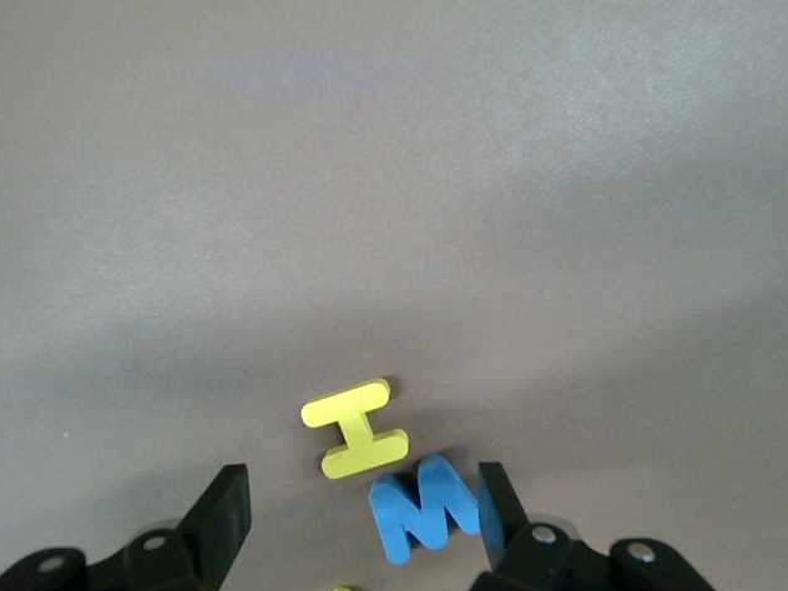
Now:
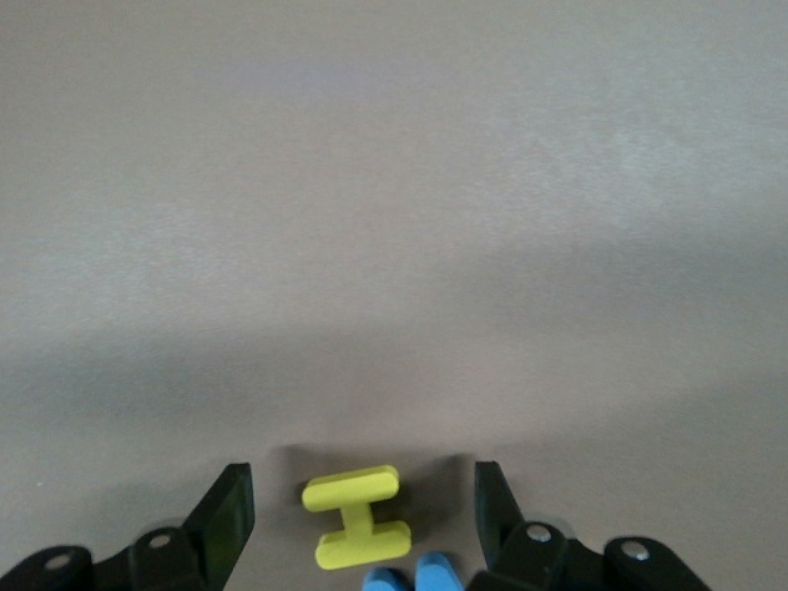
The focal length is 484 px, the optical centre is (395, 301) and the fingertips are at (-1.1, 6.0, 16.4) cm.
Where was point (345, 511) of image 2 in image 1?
[343, 423]
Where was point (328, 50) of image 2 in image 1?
out of view
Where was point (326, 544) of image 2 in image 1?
[330, 456]
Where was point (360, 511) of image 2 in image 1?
[358, 422]
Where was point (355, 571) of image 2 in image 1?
[361, 481]
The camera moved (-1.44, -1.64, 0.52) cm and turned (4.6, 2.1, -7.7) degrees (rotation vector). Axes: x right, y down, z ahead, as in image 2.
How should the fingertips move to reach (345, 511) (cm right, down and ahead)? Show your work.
In image 1: (343, 423)
Lens distortion: small
Corrected for the turn = (343, 423) rotated by (-4.6, -2.1, 7.7) degrees = (305, 456)
Disparity in y = 456 - 511 = -55 px
Pixels from centre = 456 - 301 = 155 px
Depth = (focal length * move down - pixels from centre * move ahead) / disparity = (484 * (-1.64) - 155 * 0.52) / (-55) = (-793.76 - 80.6) / (-55) = -874.36 / (-55) = 15.9 cm
Right of the camera = (x - centre x) * depth / focal length = (345 - 395) * 15.9 / 484 = -1.6 cm
Down from the camera = (y - centre y) * depth / focal length = (511 - 301) * 15.9 / 484 = 6.9 cm
Offset = (right, down, depth) - fingertips = (-1.6, 6.9, 15.9) - (-1.1, 6.0, 16.4) = (-0.5, 0.9, -0.5) cm
Between the fingers? yes
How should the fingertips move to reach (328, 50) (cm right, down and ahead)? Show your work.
In image 1: out of view, so can't triangulate
Depth ≈ 15.7 cm
Right of the camera = (x - centre x) * depth / focal length = (328 - 395) * 15.7 / 484 = -2.2 cm
Down from the camera = (y - centre y) * depth / focal length = (50 - 301) * 15.7 / 484 = -8.1 cm
Offset = (right, down, depth) - fingertips = (-2.2, -8.1, 15.7) - (-1.1, 6.0, 16.4) = (-1.1, -14.1, -0.7) cm
Between the fingers? no
